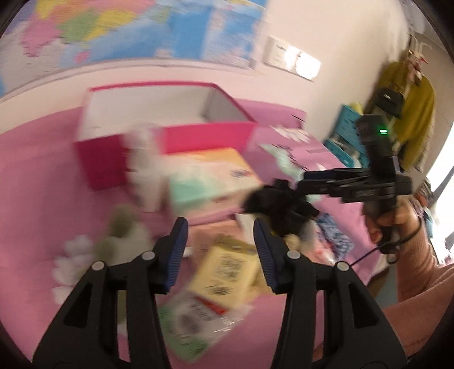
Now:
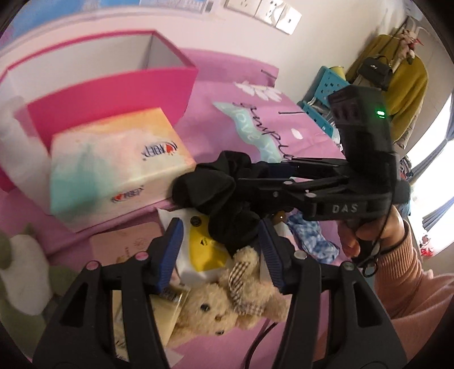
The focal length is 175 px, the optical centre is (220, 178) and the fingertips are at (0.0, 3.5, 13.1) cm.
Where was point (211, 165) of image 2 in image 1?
[271, 186]
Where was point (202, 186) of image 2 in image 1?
[267, 196]
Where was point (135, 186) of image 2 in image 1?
[230, 193]
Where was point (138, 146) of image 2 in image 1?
[229, 170]
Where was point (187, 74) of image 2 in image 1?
[249, 126]
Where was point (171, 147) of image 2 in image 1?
[249, 173]
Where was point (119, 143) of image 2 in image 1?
[216, 167]
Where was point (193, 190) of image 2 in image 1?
[262, 199]
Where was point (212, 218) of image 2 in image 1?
[271, 217]
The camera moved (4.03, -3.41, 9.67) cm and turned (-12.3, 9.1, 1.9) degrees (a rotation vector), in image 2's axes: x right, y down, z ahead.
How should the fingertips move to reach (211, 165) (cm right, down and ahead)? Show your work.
Match in image 1: (271, 186)
Lens distortion: small
Without the rotation = (271, 186) rotated by (12.3, -9.1, -1.9) degrees = (242, 147)
Disparity in x = 242 − 211 = 31 px
Pixels from centre = 242 − 220 = 22 px
Depth = (focal length × move right − pixels from centre × move ahead) ÷ disparity = (175 × 4.03 − 22 × 9.67) ÷ 31 = (705.25 − 212.74) ÷ 31 = 492.51 ÷ 31 = 15.9 cm
Right of the camera = (x − centre x) × depth ÷ focal length = (211 − 220) × 15.9 ÷ 175 = -0.8 cm
Down from the camera = (y − centre y) × depth ÷ focal length = (165 − 178) × 15.9 ÷ 175 = -1.2 cm
From the fingertips = (right, down, depth) − fingertips = (-0.8, -1.2, 15.9) − (0.0, 3.5, 13.1) = (-0.8, -4.7, 2.8) cm
Between the fingers? no
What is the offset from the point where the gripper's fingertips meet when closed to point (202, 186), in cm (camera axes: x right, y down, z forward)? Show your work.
Match in image 1: (267, 196)
Lens distortion: too large to triangulate
Depth by eye ≈ 14.3 cm
Right of the camera = (x − centre x) × depth ÷ focal length = (202 − 220) × 14.3 ÷ 175 = -1.5 cm
Down from the camera = (y − centre y) × depth ÷ focal length = (186 − 178) × 14.3 ÷ 175 = 0.7 cm
From the fingertips = (right, down, depth) − fingertips = (-1.5, 0.7, 14.3) − (0.0, 3.5, 13.1) = (-1.5, -2.8, 1.2) cm
Between the fingers? no
